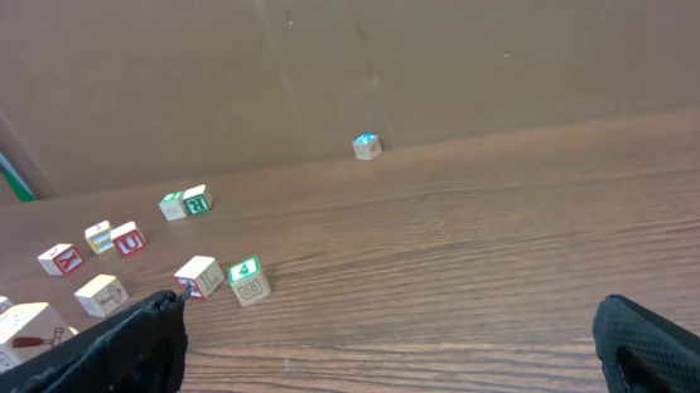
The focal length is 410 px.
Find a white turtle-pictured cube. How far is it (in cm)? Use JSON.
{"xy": [102, 296], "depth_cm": 42.2}
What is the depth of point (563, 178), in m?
0.462
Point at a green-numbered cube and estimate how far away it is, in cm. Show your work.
Pixel: (247, 279)
Endpoints: (239, 262), (257, 300)
Size in pixels = sqrt((257 - 239)^2 + (300 - 262)^2) = 42 px
Physical size: about 4.0 cm
Depth = focal length * physical size / size in pixels = 410 * 4.0 / 42 = 39.0 cm
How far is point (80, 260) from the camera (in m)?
0.543
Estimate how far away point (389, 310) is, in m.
0.344
